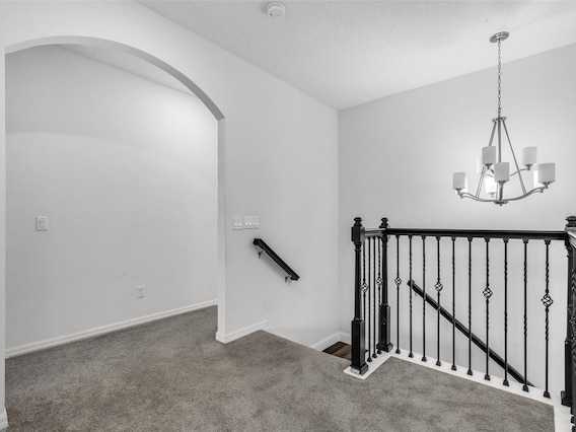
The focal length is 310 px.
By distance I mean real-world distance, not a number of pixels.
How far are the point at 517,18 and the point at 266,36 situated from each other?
1.90 metres

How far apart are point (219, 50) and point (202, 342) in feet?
8.34

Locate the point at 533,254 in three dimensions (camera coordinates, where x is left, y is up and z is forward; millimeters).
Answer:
(-2239, -346, 2954)

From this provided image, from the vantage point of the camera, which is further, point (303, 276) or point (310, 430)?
point (303, 276)

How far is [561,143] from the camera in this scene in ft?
9.33

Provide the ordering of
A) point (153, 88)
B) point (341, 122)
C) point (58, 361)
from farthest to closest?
point (341, 122) → point (153, 88) → point (58, 361)

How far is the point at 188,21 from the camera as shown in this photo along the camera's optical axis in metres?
2.36

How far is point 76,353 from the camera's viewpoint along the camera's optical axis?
2480 mm

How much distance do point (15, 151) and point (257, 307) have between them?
7.93 feet

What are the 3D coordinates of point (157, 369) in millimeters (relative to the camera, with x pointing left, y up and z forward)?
(925, -1088, 2194)

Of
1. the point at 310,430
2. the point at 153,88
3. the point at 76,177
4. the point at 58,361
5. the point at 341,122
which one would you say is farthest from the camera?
the point at 341,122

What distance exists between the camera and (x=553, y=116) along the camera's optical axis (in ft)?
9.44

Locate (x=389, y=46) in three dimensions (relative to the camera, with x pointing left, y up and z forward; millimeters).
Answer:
(-872, 1460, 2735)

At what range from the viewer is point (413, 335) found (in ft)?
12.1

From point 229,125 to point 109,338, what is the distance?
222 centimetres

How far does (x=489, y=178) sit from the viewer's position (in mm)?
2772

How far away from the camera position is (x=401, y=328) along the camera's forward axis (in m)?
3.79

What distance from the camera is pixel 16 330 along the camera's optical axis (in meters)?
2.44

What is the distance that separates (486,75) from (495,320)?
244 centimetres

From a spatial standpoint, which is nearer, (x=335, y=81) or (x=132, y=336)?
(x=132, y=336)

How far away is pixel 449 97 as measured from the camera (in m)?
3.44

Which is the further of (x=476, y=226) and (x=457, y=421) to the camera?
(x=476, y=226)

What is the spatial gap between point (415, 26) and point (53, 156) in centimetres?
317
